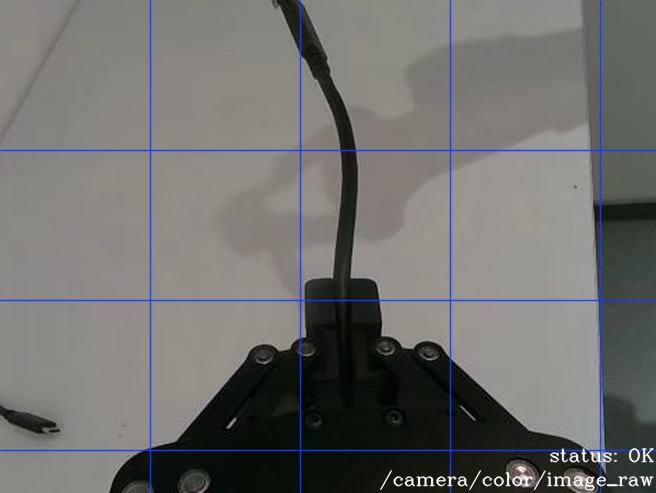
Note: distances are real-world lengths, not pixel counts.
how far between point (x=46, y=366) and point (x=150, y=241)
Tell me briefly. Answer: Roughly 103 millimetres in a straight line.
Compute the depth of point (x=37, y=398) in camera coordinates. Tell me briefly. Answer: About 338 millimetres from the camera.
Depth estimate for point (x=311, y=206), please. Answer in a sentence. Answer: Its depth is about 344 millimetres.
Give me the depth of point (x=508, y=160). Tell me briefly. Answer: Approximately 300 millimetres.
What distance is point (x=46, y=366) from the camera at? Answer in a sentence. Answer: It's roughly 348 millimetres from the lens.
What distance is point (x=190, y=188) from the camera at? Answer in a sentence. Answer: I'd estimate 388 millimetres.
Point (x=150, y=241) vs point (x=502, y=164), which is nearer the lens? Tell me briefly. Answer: Point (x=502, y=164), by the look of it.
